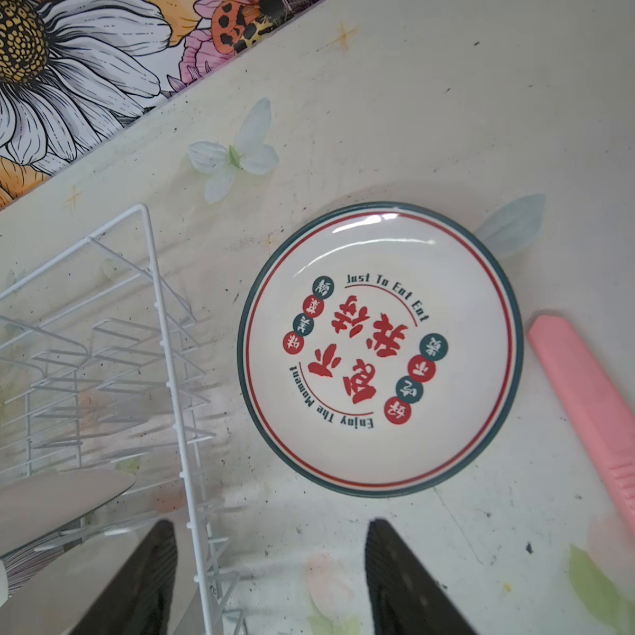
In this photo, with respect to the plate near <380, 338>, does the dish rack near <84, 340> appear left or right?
left
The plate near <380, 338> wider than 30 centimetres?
nope
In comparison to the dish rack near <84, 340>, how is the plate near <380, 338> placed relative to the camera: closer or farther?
closer
